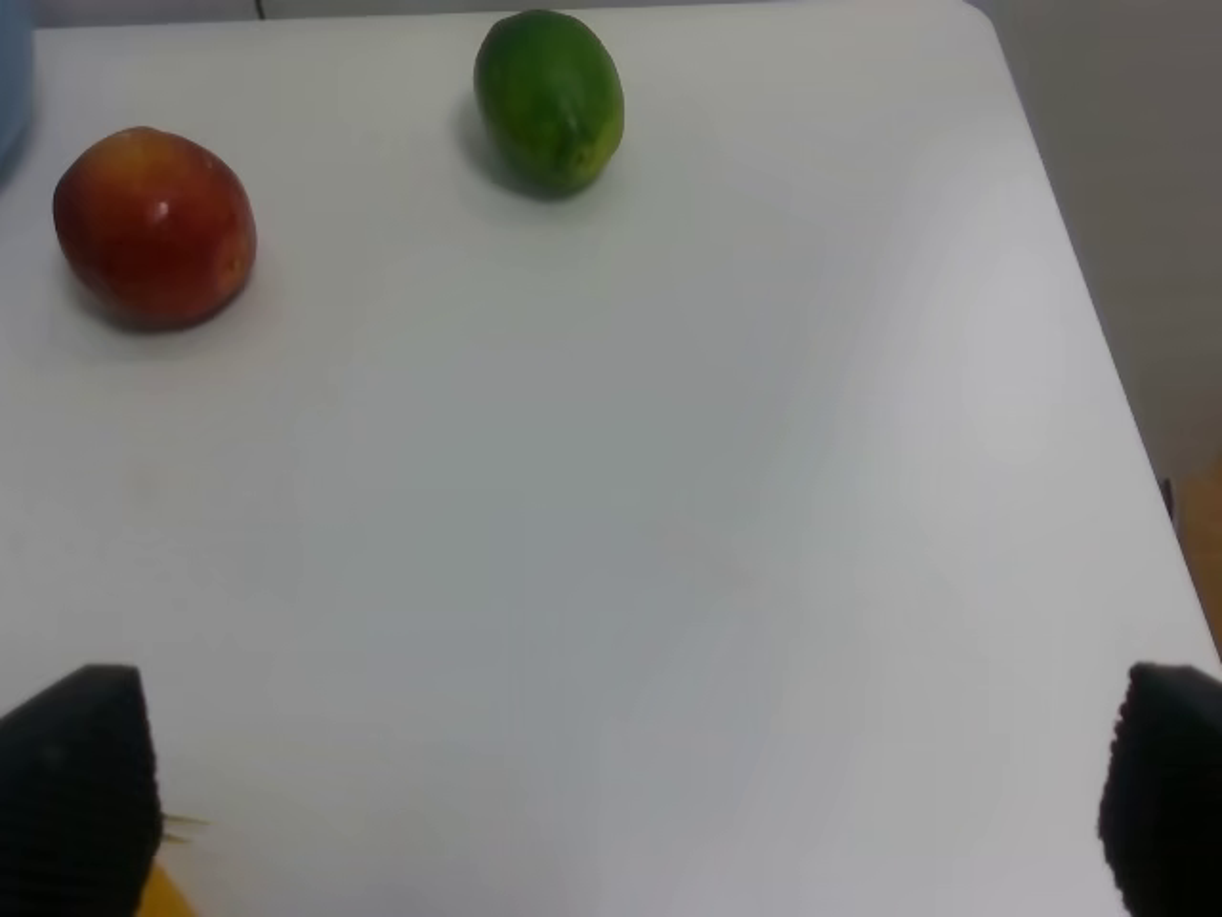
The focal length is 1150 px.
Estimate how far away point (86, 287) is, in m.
0.462
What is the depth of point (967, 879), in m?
0.337
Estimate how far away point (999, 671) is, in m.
0.378
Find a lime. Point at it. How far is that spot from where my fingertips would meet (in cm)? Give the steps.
Where the fingertips would meet: at (651, 761), depth ~ 12.0 cm
Lime: at (548, 94), depth ~ 48.0 cm
Ahead = object depth - fingertip depth = 48.0 - 12.0 = 36.0 cm
Right of the fingertips ~ -2.9 cm
Down from the fingertips ~ -18.5 cm
Straight-line distance = sqrt(ahead**2 + right**2 + down**2) = sqrt(36.0**2 + (-2.9)**2 + (-18.5)**2) = 40.6 cm
